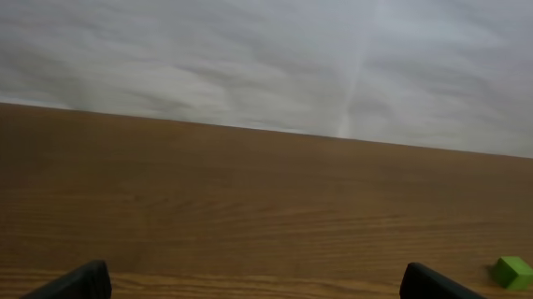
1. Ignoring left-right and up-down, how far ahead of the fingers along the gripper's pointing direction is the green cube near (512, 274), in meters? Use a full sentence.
In the gripper's forward direction, the gap from the tips to the green cube near (512, 274) measures 0.199 meters.
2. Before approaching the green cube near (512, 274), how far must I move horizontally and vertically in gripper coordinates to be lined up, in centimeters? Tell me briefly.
You'd move 28.4 centimeters to the right and 18.5 centimeters down.
